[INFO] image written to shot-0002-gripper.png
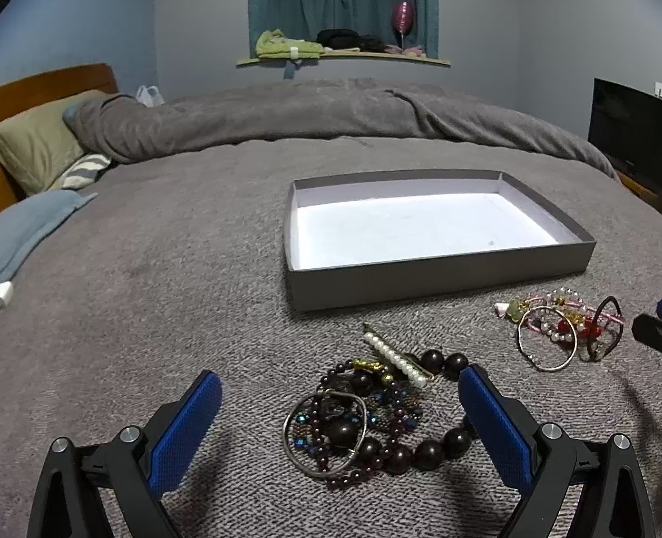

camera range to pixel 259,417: 13.8 centimetres
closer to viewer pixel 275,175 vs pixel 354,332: pixel 354,332
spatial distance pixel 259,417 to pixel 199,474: 4.6 centimetres
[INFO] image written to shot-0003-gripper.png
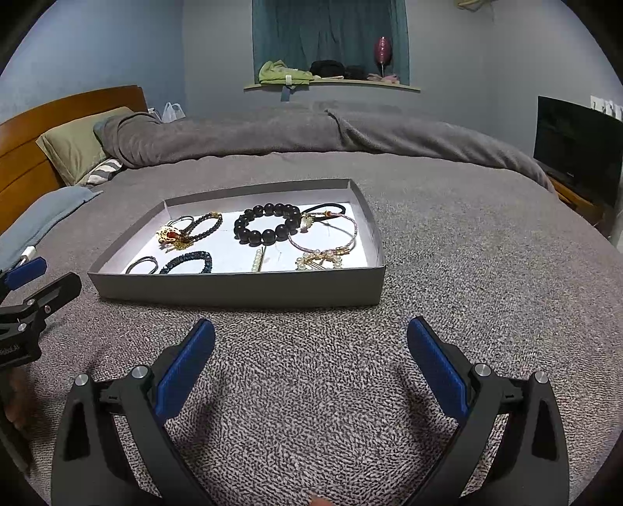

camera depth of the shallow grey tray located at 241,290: 16.5 centimetres
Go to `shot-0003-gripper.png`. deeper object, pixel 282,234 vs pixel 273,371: pixel 282,234
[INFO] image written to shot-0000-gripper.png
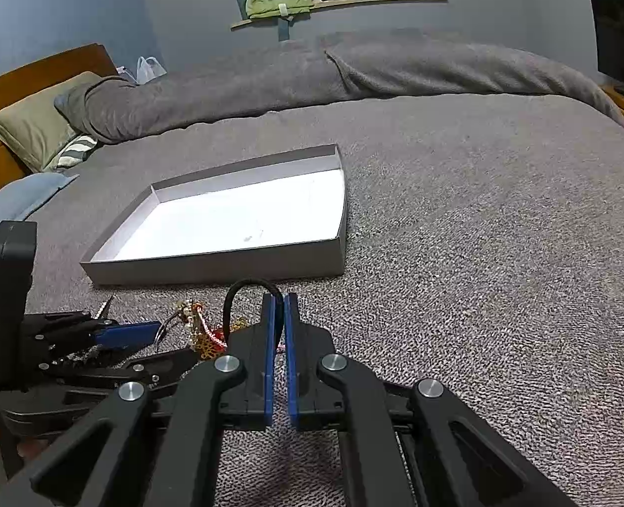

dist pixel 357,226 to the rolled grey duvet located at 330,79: 52.0 centimetres
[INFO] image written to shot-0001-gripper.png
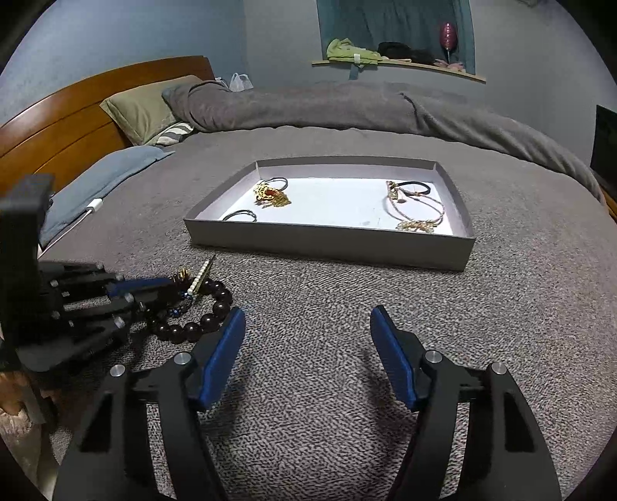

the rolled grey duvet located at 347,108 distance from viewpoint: 62.3 centimetres
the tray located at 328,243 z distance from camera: 19.8 centimetres
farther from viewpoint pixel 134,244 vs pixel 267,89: pixel 267,89
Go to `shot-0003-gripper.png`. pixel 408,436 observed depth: 8.6 centimetres
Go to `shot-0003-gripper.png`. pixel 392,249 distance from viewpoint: 22.6 centimetres
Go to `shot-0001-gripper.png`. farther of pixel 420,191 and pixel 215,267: pixel 420,191
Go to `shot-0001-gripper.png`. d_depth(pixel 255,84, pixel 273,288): 175.5 centimetres
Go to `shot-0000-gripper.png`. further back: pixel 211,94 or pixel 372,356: pixel 211,94
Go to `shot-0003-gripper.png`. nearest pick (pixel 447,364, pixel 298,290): pixel 447,364
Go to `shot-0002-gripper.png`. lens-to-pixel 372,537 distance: 8.1 centimetres
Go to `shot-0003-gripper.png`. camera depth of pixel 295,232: 26.5 centimetres
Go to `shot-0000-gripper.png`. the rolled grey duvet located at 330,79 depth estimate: 63.7 centimetres
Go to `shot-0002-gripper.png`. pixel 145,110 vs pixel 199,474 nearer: pixel 199,474
